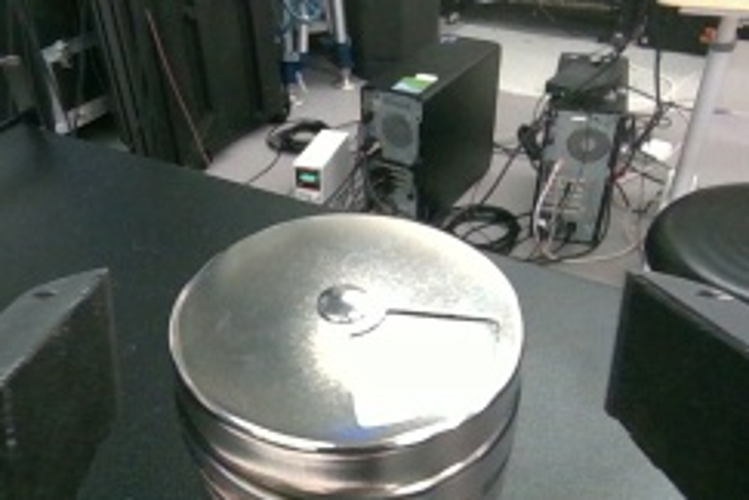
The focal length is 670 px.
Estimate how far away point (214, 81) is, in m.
1.885
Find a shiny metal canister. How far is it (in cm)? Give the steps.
Pixel: (346, 412)
Endpoints: (183, 427), (513, 427)
Size in pixels = 513 - 183 = 330 px
Real size ≈ 3.3 cm
Distance from the camera = focal length * real size / size in pixels = 670 * 3.3 / 330 = 6.7 cm
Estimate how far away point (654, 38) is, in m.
2.358
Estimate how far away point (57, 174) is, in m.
0.278
